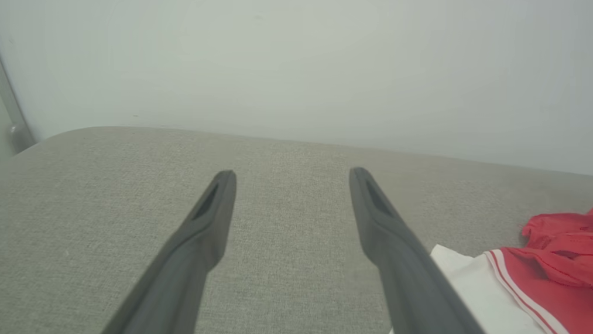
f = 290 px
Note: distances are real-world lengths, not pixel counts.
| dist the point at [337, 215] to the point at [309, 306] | 106 millimetres |
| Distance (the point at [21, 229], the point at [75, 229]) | 49 millimetres |
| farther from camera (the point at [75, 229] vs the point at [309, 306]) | the point at [75, 229] |
